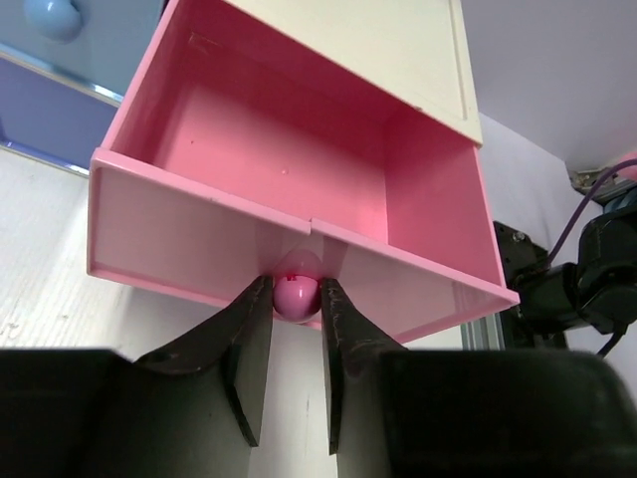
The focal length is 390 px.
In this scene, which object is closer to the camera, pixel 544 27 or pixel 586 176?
pixel 544 27

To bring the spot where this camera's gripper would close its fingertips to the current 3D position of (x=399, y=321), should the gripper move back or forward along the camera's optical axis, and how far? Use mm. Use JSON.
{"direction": "forward", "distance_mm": 27}

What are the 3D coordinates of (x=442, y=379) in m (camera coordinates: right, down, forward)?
(0.011, 0.011, 0.033)

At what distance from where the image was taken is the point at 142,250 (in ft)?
0.433

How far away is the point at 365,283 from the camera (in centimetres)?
14.7

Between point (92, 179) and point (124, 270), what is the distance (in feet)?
0.178

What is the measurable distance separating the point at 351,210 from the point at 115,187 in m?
0.149

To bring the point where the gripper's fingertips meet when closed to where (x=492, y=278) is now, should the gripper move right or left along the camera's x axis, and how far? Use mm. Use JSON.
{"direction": "right", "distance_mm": 80}

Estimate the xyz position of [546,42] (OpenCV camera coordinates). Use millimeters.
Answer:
(280, -237, 458)

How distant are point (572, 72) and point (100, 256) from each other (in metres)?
0.583

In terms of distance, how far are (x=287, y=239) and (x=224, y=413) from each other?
0.058m

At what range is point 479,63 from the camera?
1.596 ft

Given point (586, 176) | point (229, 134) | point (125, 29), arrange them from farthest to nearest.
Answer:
point (586, 176) → point (229, 134) → point (125, 29)

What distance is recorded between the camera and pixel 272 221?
0.113m

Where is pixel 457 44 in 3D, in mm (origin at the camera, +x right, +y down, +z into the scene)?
(86, -117, 228)

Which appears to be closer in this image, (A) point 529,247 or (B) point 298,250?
(B) point 298,250

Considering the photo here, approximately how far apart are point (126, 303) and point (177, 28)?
0.505ft

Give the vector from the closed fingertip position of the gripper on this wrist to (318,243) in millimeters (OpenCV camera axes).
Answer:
(8, -17, -26)

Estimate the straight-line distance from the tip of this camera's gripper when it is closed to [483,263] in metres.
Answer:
0.081

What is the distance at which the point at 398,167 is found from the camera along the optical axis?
0.811 feet

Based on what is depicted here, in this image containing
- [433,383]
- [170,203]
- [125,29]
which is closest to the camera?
[433,383]

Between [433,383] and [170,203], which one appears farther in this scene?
[170,203]

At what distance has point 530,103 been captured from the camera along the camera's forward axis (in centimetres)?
53.5

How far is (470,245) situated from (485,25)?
388 millimetres

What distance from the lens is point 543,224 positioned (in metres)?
0.517

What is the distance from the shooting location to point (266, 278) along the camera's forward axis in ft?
0.465

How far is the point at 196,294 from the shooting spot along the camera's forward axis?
0.529 feet
